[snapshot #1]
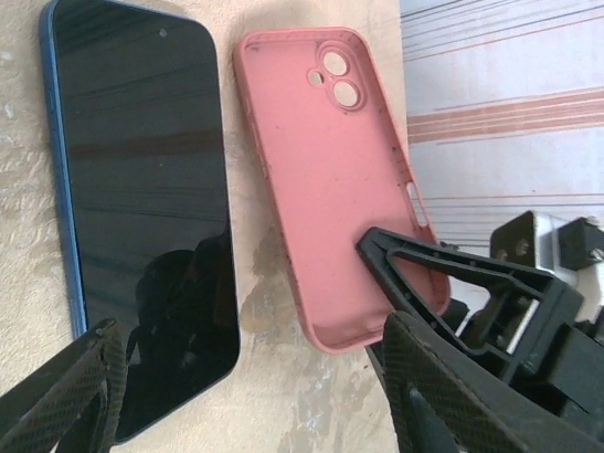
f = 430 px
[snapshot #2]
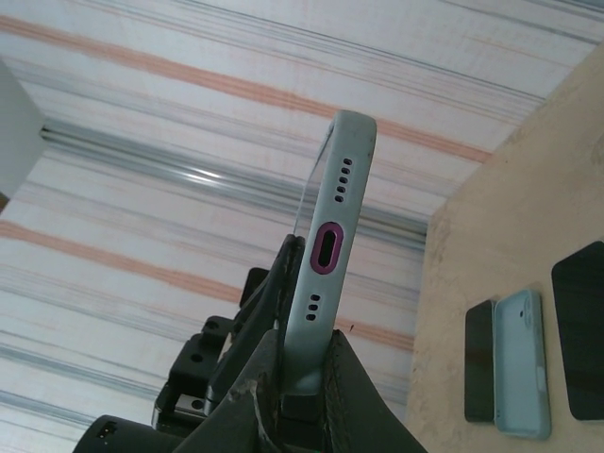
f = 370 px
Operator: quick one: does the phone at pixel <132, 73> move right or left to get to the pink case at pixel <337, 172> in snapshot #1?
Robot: right
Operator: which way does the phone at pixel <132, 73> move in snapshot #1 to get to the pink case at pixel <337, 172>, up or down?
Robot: down
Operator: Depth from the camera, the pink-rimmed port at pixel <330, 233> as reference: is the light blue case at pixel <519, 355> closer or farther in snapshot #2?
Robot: farther
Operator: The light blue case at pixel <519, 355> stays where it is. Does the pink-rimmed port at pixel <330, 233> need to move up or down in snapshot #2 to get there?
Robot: down
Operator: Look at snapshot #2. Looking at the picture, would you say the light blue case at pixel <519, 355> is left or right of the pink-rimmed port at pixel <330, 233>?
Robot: right
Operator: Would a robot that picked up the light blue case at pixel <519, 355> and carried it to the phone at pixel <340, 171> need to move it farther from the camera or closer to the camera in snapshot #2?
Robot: closer
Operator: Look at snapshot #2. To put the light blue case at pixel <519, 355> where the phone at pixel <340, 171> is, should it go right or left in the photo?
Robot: left
